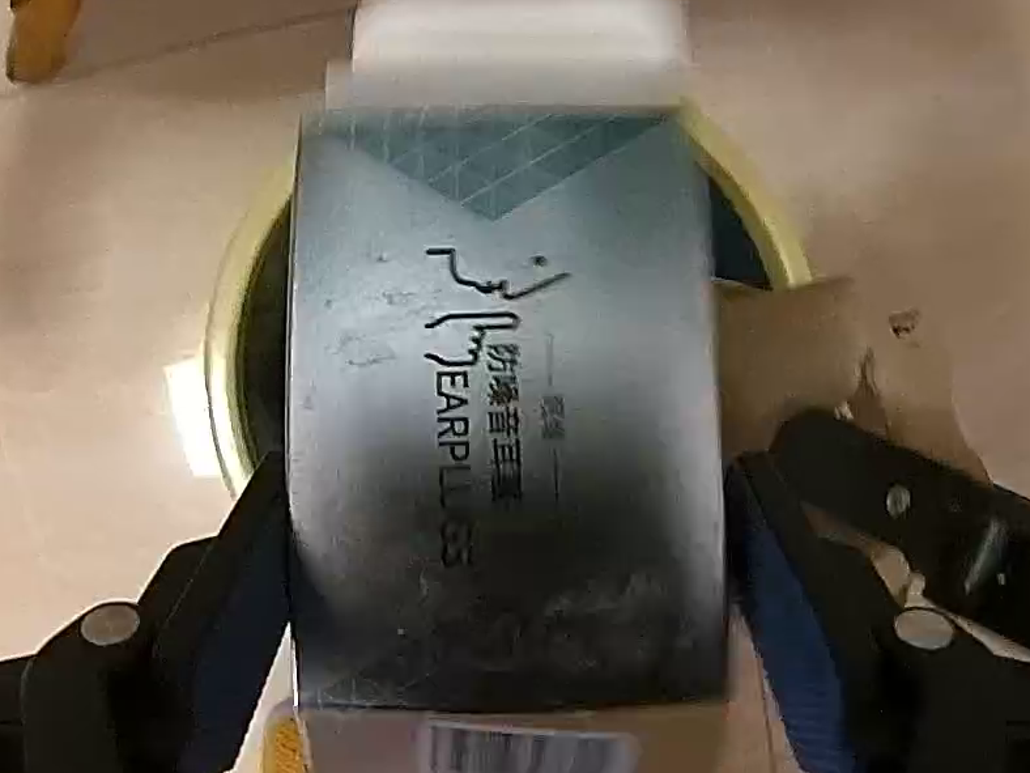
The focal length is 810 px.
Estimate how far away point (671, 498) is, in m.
0.096
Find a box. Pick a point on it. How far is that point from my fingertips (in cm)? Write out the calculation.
Where the fingertips would meet: pixel (508, 477), depth ≈ 13.1 cm
Box: pixel (501, 310), depth ≈ 9.8 cm
Ahead = object depth - fingertip depth = 9.8 - 13.1 = -3.3 cm
Right of the fingertips ≈ -0.1 cm
Down from the fingertips ≈ -3.0 cm
Straight-line distance = √(ahead² + right² + down²) = √((-3.3)² + (-0.1)² + (-3.0)²) = 4.5 cm
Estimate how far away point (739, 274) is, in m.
0.327
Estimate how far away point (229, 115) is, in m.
0.507
